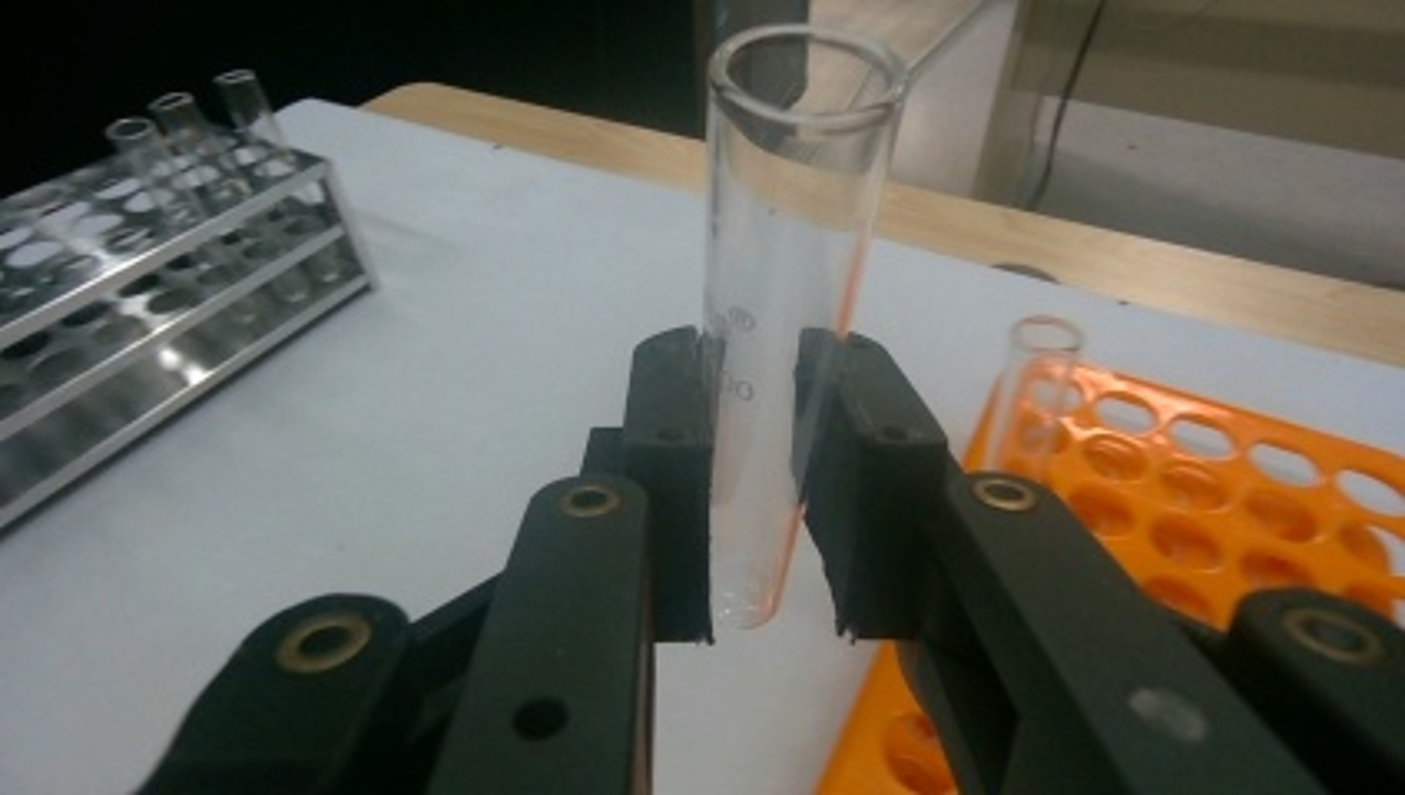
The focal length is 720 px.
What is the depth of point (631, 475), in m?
0.08
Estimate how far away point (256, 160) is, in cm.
33.1
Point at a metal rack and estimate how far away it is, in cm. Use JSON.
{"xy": [157, 332], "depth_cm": 29.6}
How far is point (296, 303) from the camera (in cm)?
35.1
